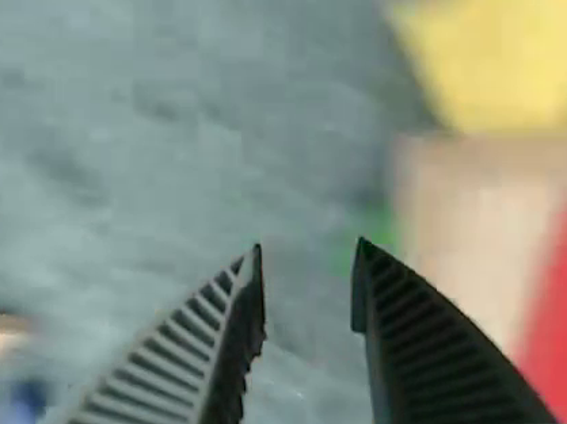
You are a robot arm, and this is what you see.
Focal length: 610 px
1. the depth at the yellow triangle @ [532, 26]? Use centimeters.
15.3 cm.
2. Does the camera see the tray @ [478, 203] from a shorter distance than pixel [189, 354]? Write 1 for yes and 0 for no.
0
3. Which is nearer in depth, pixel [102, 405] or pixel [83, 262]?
Pixel [102, 405].
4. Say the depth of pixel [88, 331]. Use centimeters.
18.5 cm.
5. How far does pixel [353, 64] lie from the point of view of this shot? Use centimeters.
15.8 cm.
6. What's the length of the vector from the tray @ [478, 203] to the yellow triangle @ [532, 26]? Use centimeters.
5.0 cm.
